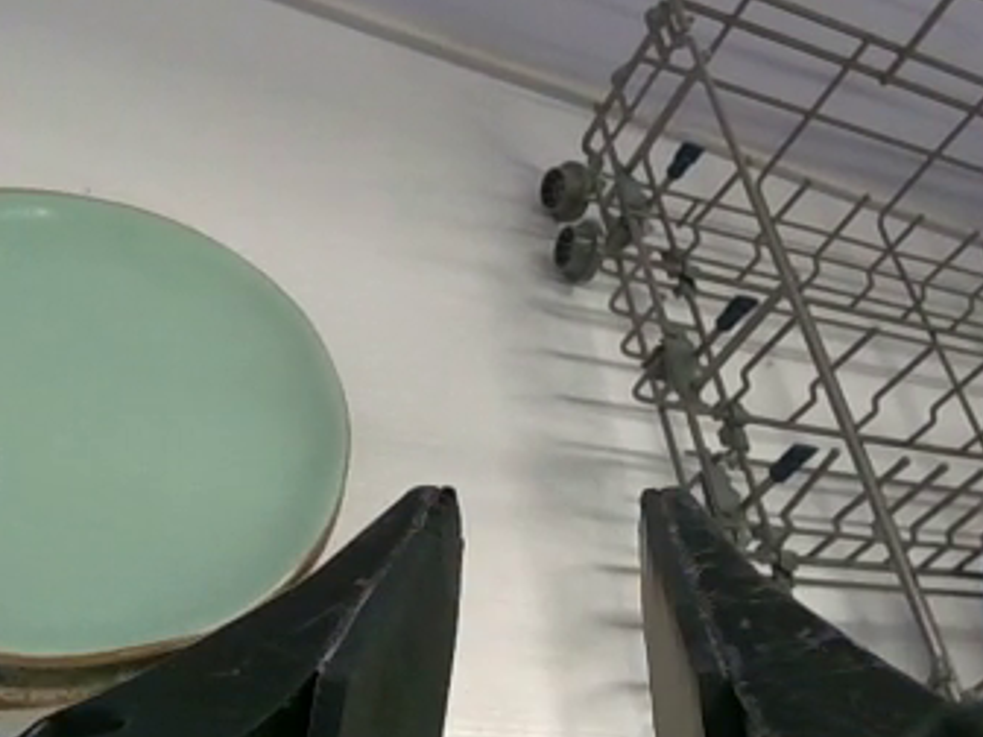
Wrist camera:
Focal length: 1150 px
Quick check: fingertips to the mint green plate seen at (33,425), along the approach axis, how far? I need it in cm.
16.0 centimetres

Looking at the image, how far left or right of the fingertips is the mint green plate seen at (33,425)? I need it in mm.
left 190 millimetres

